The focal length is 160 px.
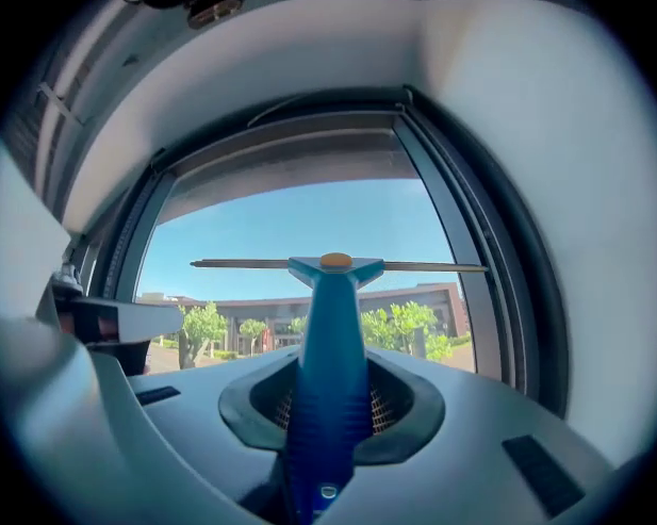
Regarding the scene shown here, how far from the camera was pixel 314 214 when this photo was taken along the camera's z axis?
43.4cm

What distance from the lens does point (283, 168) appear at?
48.6 cm

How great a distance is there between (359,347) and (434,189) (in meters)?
0.31

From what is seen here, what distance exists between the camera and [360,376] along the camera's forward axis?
0.220ft

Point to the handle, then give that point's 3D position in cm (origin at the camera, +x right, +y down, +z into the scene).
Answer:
[331,365], at (0.1, 4.9, 6.9)

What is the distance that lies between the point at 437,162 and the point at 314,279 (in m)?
0.32

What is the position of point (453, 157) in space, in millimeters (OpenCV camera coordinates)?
(208, -180, 202)

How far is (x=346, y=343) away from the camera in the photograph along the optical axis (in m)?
0.08

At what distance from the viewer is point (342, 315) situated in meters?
0.09

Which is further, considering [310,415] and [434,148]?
[434,148]

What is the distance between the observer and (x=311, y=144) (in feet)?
1.47

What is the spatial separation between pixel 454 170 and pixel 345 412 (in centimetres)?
33.1

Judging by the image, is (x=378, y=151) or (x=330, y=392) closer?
(x=330, y=392)

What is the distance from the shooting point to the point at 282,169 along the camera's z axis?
0.49 m

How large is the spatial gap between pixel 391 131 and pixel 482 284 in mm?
477

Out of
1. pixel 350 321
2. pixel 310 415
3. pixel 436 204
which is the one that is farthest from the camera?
pixel 436 204

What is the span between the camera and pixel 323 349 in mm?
74

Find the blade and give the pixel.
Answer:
(415, 266)

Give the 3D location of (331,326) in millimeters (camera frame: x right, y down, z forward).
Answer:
(2, 34, 82)
